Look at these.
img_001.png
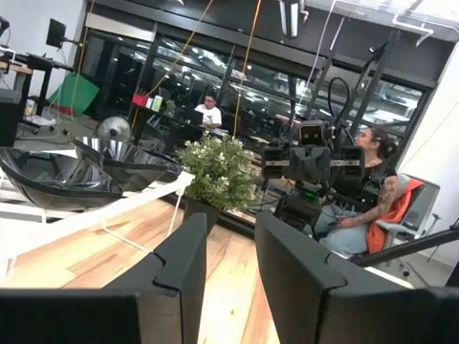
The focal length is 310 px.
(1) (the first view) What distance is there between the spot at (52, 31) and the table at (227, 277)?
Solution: About 4.12 m, straight-line.
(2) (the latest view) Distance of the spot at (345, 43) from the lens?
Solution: It's 4.10 m away.
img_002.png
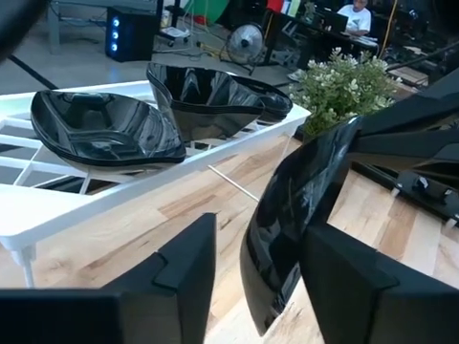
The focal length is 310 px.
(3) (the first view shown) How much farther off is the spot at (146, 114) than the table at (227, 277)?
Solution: 3.94 m behind.
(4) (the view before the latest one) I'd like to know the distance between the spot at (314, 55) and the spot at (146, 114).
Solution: About 2.45 m.
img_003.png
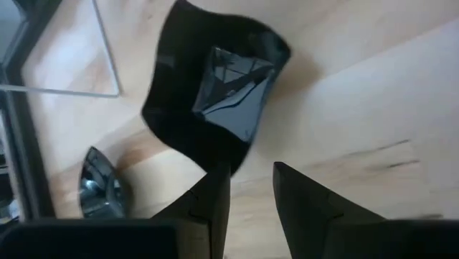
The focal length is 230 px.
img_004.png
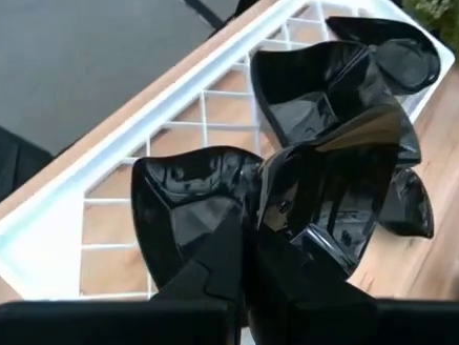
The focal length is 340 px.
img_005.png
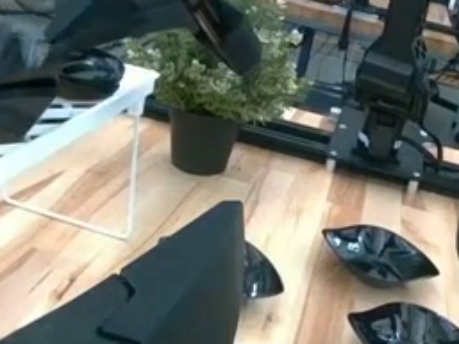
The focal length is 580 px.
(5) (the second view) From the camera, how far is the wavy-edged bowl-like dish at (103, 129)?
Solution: Close to 0.22 m.
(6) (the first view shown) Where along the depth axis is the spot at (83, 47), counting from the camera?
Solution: Depth: 4.65 m.
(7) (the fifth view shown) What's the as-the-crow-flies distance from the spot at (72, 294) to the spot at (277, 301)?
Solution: About 0.16 m, straight-line.
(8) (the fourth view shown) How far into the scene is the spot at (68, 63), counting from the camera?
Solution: The camera is 1.34 m from the spot at (68, 63).
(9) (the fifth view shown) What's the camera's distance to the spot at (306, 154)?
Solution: 0.77 m, roughly.
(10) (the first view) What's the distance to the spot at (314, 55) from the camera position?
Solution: Depth: 4.17 m.
